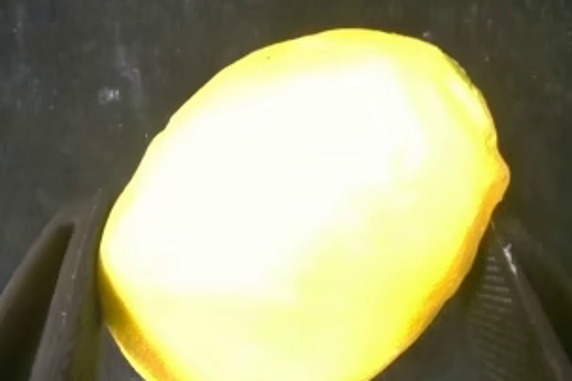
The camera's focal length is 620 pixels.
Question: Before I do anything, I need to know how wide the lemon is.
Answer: Roughly 7.6 centimetres

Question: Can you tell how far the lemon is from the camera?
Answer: Roughly 9.3 centimetres

